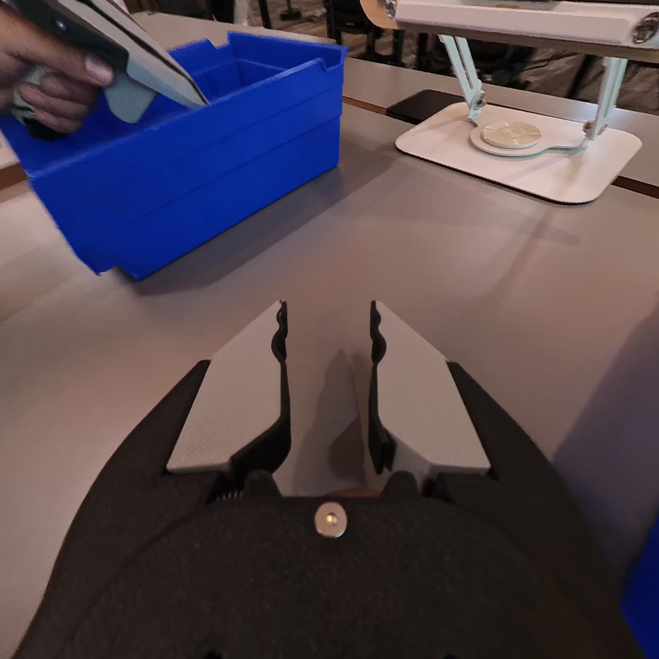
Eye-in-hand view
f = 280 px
Report the point-to-point distance between the round disc at (511, 134) and the blue bin at (199, 189). Answer in centimeters.

about 34.7 centimetres

does point (379, 191) sit closer to the lens than the grey table at (446, 271) does

no

Would you say the round disc at (511, 134) sits under 20 centimetres away from the camera?

no

What depth would a depth sensor at the camera report for the blue bin at (199, 189) in centimeters?

about 24.1 centimetres

What's the camera depth reading for point (260, 104) in centimeters?

about 23.1 centimetres

